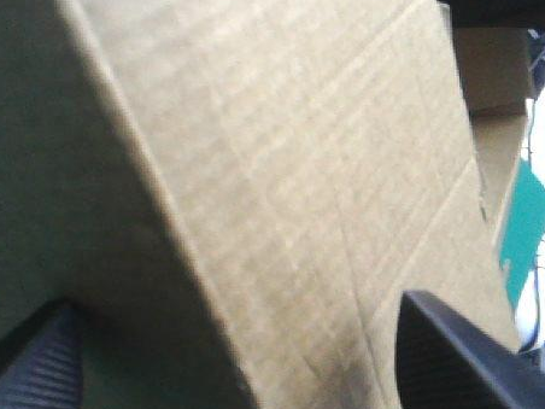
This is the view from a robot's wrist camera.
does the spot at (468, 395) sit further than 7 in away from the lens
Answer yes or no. No
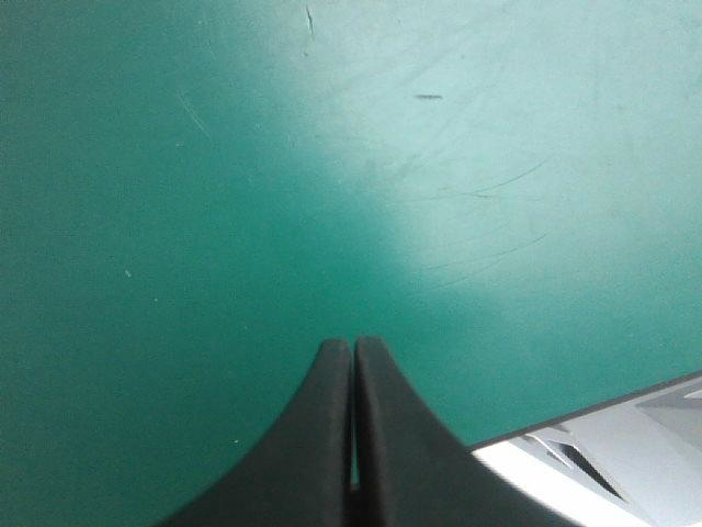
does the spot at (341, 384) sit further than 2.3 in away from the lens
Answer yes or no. Yes
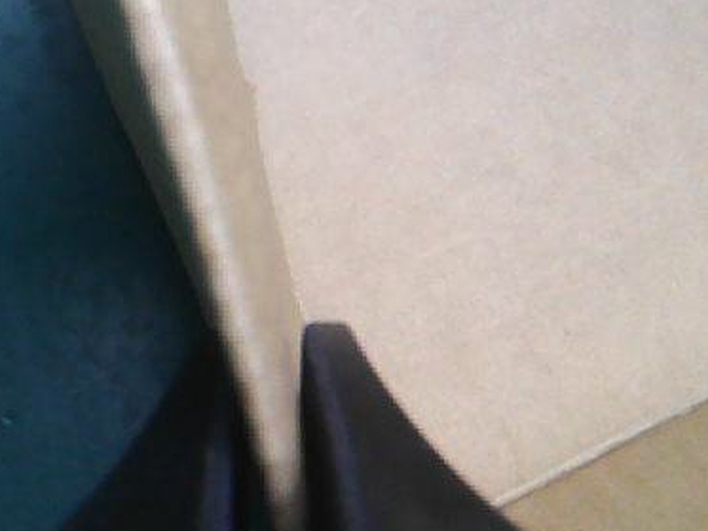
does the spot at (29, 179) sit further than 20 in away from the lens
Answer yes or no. No
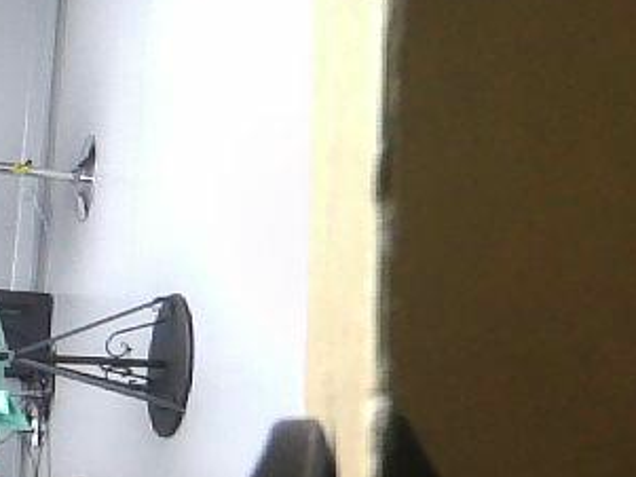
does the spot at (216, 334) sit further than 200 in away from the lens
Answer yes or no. No
